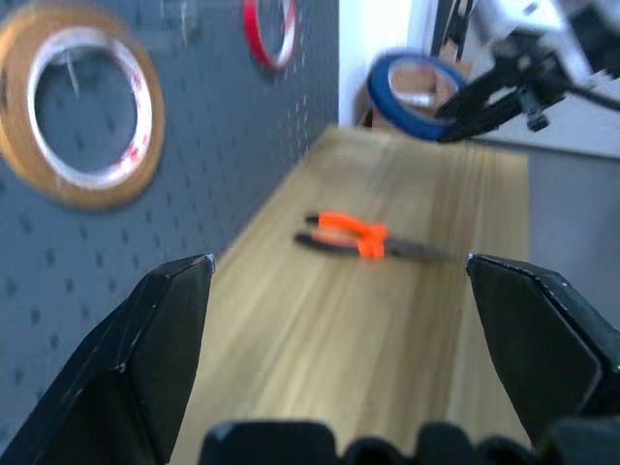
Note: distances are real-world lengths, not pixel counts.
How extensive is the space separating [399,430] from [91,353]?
25.4 cm

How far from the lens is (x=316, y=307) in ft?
1.112

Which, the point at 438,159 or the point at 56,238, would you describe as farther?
the point at 438,159

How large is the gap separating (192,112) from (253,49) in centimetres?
9.5

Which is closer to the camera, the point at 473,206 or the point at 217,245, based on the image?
the point at 217,245

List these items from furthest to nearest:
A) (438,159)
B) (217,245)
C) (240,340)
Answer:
1. (438,159)
2. (217,245)
3. (240,340)

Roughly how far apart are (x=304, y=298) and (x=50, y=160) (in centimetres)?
22.2

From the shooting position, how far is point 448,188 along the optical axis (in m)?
0.468

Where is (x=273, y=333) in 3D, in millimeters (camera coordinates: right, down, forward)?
(-30, 82, 321)

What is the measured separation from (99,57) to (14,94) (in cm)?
5.2

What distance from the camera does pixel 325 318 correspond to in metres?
0.332

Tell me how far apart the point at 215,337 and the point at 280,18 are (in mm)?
297

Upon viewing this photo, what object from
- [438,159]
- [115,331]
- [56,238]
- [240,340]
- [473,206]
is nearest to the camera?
[115,331]

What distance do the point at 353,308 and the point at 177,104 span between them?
0.710 ft

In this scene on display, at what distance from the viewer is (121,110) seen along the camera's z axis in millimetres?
226

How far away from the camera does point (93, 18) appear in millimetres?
193

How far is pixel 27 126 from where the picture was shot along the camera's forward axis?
0.571ft

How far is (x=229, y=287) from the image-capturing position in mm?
355

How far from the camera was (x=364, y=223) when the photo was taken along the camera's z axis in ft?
1.365

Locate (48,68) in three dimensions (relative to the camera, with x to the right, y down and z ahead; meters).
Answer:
(-0.124, -0.080, 0.179)

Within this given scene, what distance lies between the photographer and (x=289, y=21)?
37.3cm

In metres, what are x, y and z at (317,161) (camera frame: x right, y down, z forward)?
(0.010, -0.099, 0.508)

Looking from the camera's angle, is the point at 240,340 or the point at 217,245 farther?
the point at 217,245
